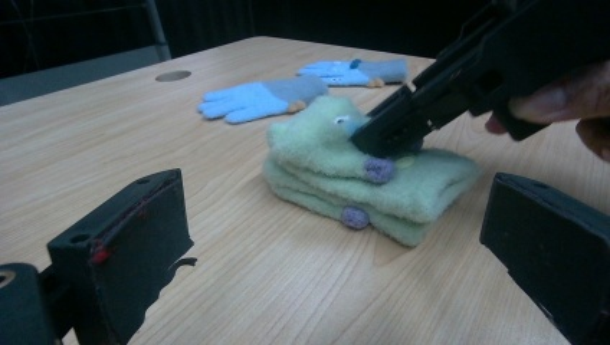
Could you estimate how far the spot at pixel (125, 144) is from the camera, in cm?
28.2 centimetres
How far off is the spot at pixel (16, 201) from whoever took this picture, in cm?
21.9 centimetres
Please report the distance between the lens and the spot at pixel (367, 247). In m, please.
0.171 metres
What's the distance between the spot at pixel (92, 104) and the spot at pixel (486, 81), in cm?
41.4 centimetres
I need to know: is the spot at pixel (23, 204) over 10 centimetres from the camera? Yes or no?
yes
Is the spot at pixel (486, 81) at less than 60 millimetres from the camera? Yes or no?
no
